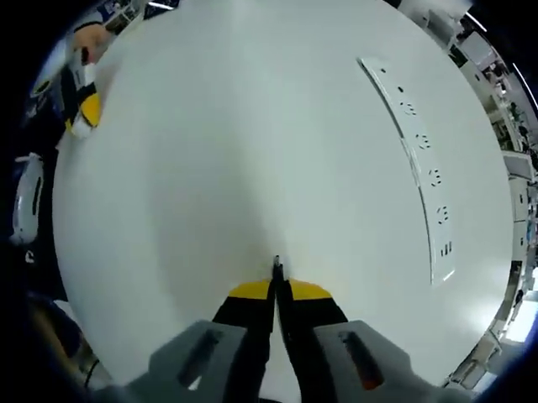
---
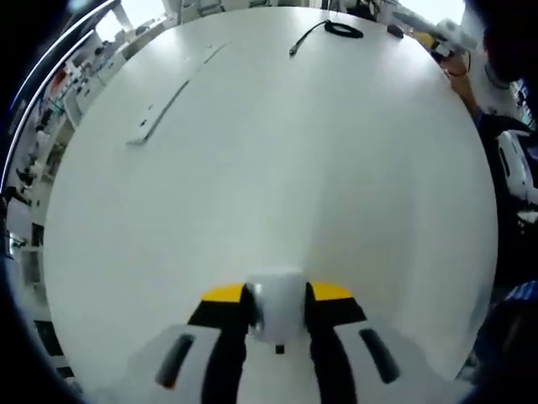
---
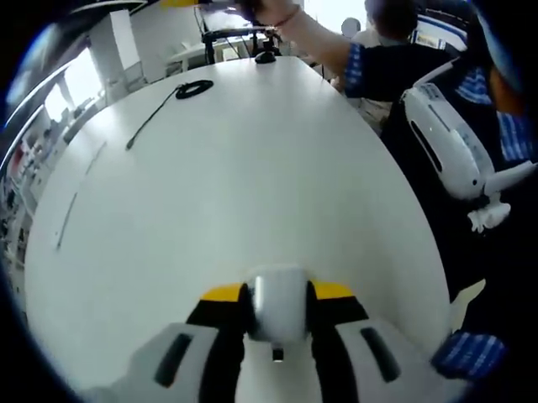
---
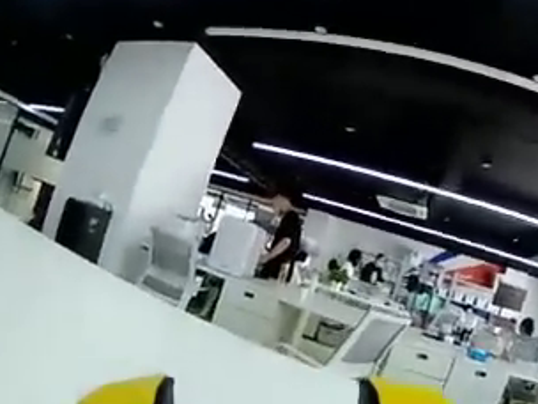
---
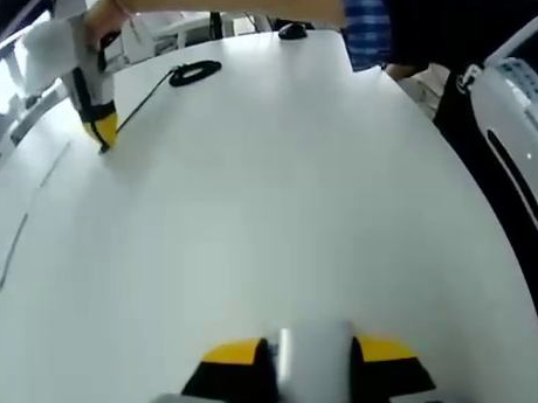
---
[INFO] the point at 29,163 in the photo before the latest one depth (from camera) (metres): 5.38
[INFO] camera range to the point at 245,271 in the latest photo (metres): 0.15
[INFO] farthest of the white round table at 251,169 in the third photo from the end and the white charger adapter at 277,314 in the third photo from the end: white round table
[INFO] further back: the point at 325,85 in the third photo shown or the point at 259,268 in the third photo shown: point at 325,85 in the third photo shown
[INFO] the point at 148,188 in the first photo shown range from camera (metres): 0.13
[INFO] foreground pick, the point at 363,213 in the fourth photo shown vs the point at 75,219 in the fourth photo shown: point at 75,219 in the fourth photo shown
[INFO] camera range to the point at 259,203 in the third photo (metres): 0.16
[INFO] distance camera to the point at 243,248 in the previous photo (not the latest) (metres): 2.64
